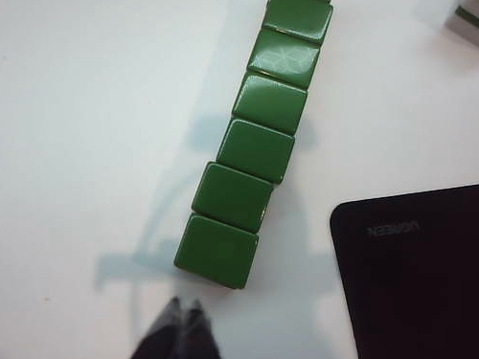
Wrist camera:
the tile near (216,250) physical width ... 4.4 cm
